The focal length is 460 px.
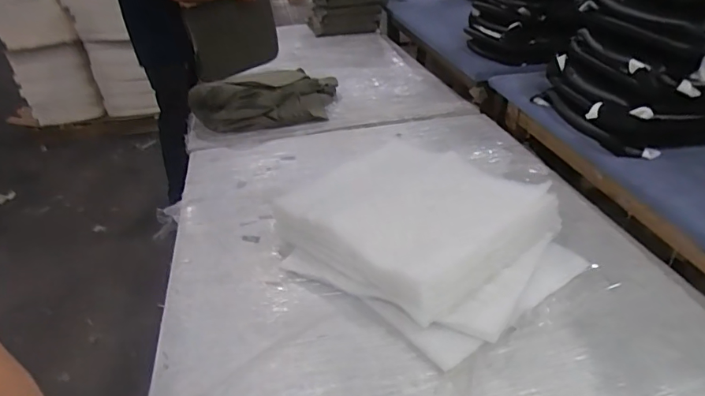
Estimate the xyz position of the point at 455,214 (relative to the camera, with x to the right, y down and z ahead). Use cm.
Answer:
(24.1, 3.8, 108.2)

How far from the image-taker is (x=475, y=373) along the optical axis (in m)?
0.88

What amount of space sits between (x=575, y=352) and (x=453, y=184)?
0.47 metres

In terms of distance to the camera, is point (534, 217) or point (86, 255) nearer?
point (534, 217)

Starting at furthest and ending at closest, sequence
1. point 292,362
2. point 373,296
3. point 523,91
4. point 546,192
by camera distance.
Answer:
1. point 523,91
2. point 546,192
3. point 373,296
4. point 292,362

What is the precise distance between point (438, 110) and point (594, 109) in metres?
0.71

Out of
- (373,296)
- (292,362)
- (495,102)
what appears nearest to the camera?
(292,362)

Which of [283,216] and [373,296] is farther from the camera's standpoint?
[283,216]

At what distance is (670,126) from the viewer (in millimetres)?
1301

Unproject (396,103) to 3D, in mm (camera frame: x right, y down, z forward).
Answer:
(190, -409, 2010)

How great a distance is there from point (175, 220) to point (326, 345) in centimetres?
71.8

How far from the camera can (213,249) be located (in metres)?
1.24

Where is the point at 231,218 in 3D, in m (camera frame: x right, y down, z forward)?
(-0.359, 0.062, 1.370)

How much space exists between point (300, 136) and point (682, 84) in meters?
1.20

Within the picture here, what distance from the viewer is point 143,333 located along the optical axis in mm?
1856

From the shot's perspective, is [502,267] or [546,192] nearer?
[502,267]

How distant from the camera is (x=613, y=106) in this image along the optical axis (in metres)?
1.29

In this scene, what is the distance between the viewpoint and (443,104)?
2000 mm

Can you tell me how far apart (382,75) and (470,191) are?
4.808 ft

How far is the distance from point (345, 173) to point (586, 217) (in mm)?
702

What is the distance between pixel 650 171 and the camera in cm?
125.3

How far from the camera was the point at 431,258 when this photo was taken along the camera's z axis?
0.97m

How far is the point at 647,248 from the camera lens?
1.22m
